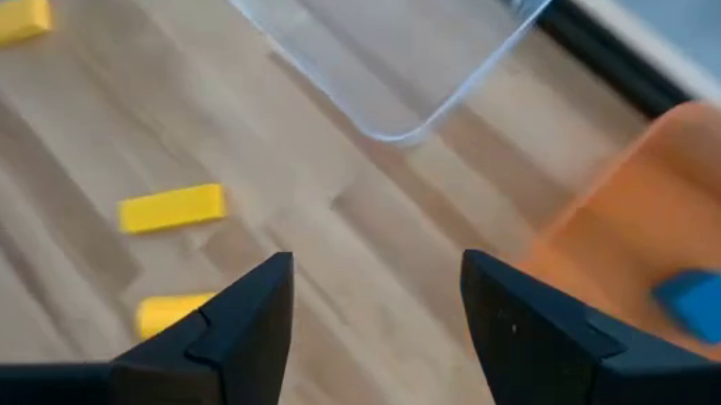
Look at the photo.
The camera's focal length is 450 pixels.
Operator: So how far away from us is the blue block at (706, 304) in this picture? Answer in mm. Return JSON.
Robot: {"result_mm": 255}
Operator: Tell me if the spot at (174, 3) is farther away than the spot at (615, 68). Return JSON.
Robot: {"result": true}
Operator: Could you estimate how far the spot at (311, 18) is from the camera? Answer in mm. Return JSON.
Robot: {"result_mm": 331}
